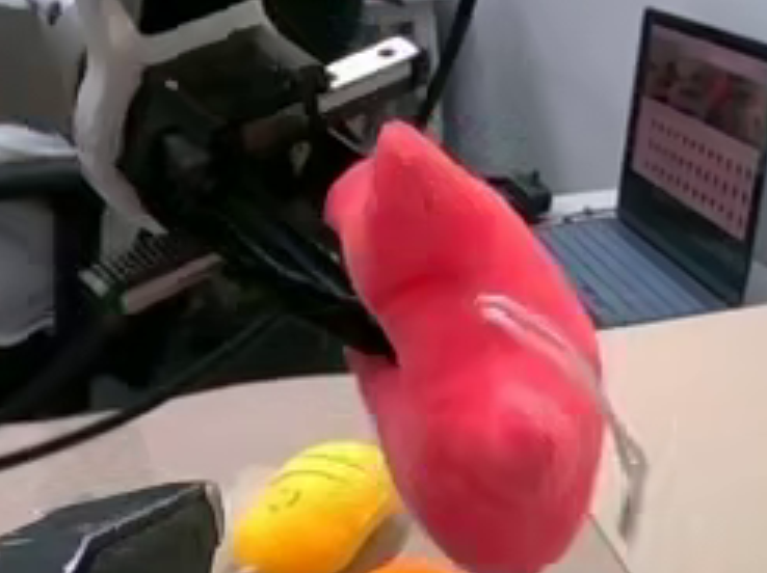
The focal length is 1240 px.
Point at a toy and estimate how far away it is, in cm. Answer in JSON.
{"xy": [487, 409], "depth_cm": 26.4}
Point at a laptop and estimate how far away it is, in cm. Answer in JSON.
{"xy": [656, 260], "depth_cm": 124.4}
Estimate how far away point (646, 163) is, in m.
1.260
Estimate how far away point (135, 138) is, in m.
0.318
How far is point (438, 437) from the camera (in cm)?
26.9
